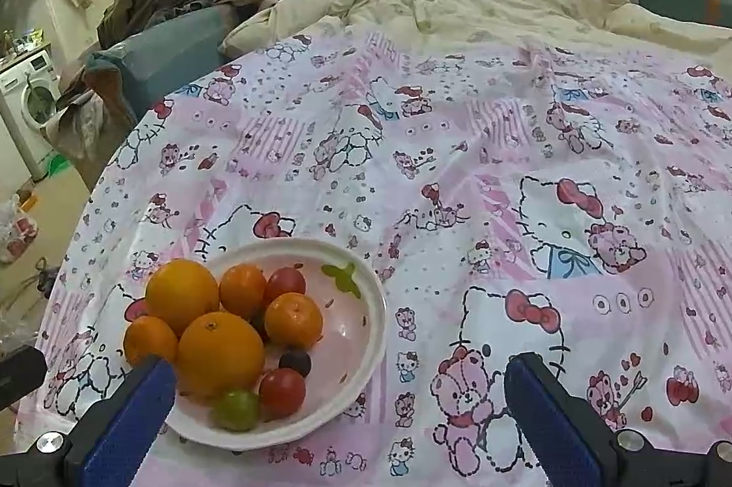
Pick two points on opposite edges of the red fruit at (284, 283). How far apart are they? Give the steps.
Physical span ≈ 3.3 cm
Opposite edges: (265, 290), (303, 277)
Span in the image = sqrt((303 - 265)^2 + (290 - 277)^2) = 40 px
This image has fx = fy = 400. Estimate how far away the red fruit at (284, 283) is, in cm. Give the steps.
Distance = focal length * physical span / span in the image = 400 * 3.3 / 40 = 33.0 cm
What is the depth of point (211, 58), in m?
0.726
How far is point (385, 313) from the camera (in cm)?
27.7
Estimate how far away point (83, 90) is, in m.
0.809
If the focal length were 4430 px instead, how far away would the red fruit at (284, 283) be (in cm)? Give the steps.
Distance = focal length * physical span / span in the image = 4430 * 3.3 / 40 = 365.5 cm
